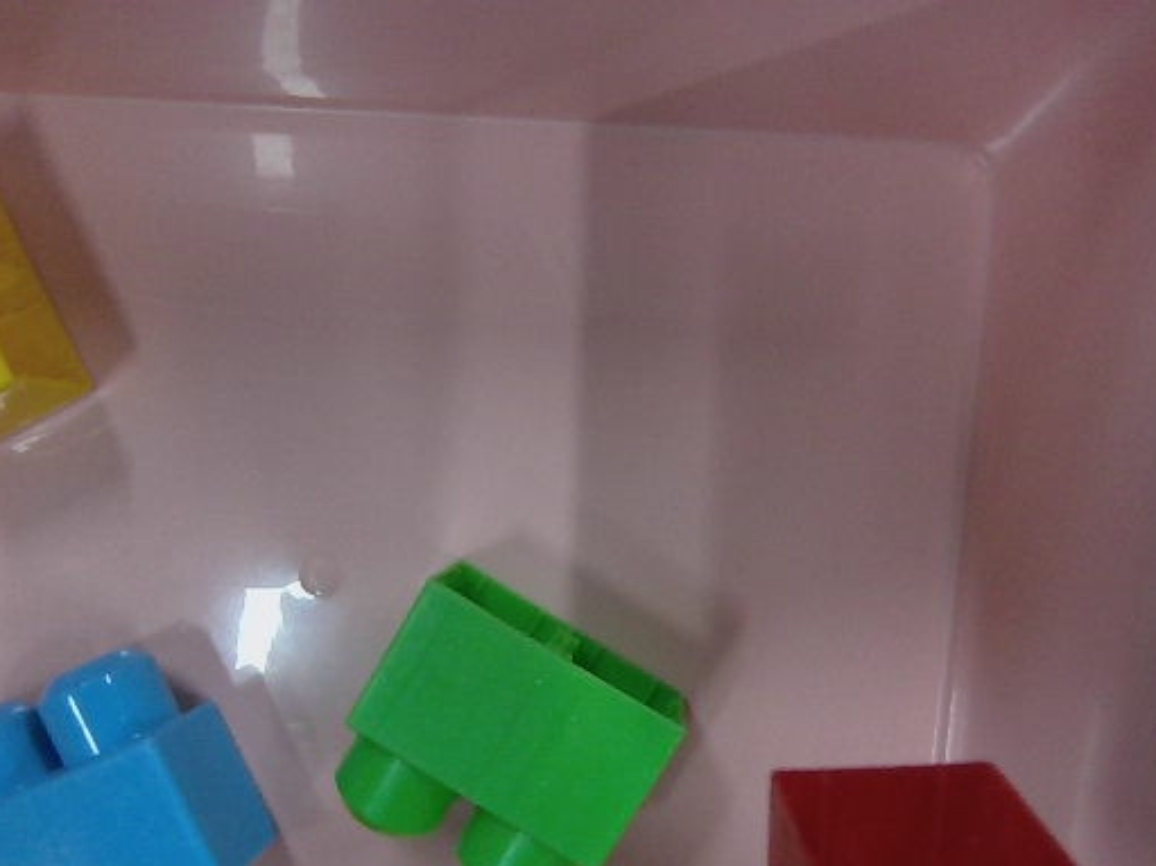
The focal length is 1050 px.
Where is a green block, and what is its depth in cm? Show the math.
Pixel: (494, 706)
Endpoints: (377, 669), (629, 820)
Size in pixels = √((629 - 377)² + (820 - 669)²) = 294 px
Real size ≈ 6.3 cm
Distance from the camera = focal length × real size / size in pixels = 1050 × 6.3 / 294 = 22.5 cm
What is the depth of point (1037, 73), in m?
0.20
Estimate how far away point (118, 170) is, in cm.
25.2
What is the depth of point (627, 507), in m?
0.25
